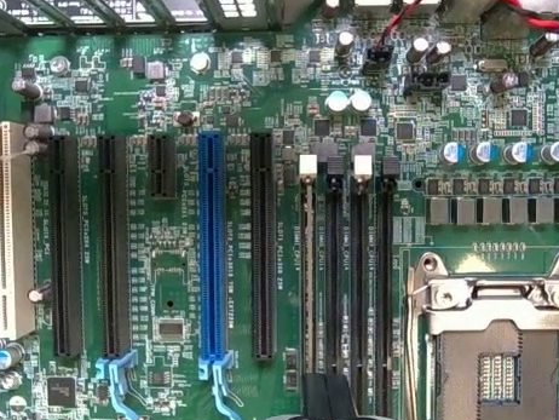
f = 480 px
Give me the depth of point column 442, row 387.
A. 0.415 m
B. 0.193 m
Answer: B
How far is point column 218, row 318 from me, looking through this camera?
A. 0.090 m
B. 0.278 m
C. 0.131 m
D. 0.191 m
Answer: D
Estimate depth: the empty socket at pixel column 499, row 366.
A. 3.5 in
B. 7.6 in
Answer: B
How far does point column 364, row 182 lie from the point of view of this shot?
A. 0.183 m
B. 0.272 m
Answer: A
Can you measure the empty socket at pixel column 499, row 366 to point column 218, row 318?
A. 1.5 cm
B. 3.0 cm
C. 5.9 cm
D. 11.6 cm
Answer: D
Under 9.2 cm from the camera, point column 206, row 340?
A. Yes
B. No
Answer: B
